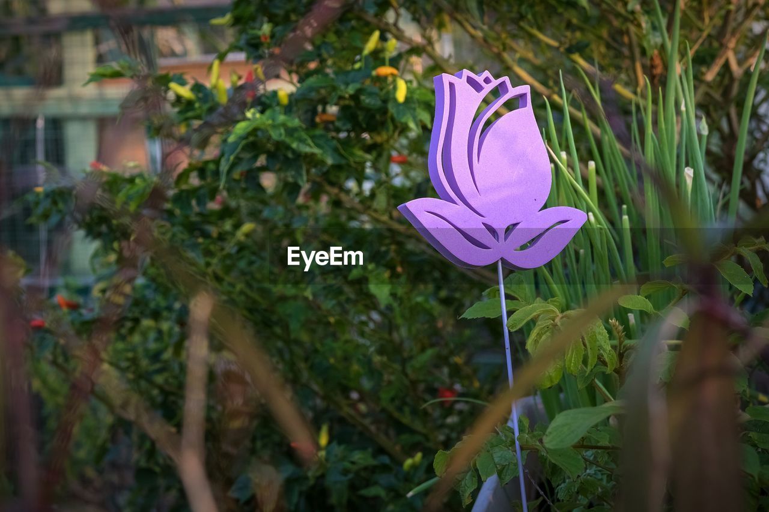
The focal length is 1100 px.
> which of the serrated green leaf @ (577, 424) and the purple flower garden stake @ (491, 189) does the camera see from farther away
purple flower garden stake
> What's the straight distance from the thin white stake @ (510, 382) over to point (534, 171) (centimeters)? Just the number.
13
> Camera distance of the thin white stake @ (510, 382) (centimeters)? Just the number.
62
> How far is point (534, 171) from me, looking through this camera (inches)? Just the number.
26
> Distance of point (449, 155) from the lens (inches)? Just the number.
26
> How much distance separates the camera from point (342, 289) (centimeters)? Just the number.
98
